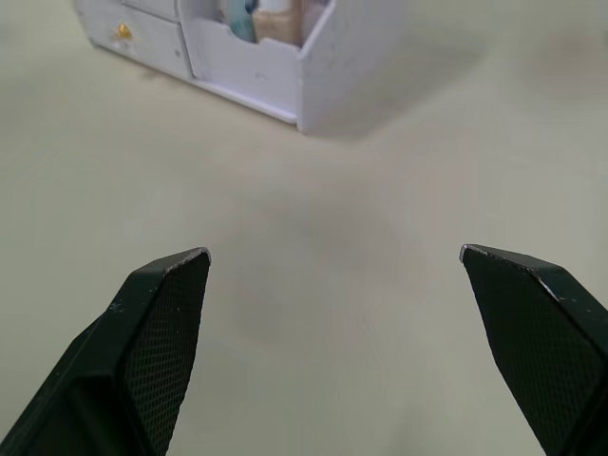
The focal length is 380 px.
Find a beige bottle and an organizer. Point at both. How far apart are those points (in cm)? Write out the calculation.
Beige bottle: pixel (277, 18), depth ≈ 27.2 cm
Organizer: pixel (176, 37), depth ≈ 30.7 cm
Gap across the image ≈ 8.6 cm
Depth gap = 30.7 − 27.2 = 3.5 cm
Total distance = √(gap across the image² + depth gap²) = √(8.6² + 3.5²) = 9.3 cm
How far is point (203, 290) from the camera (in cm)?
9.8
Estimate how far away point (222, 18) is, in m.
0.296
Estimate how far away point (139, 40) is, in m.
0.338
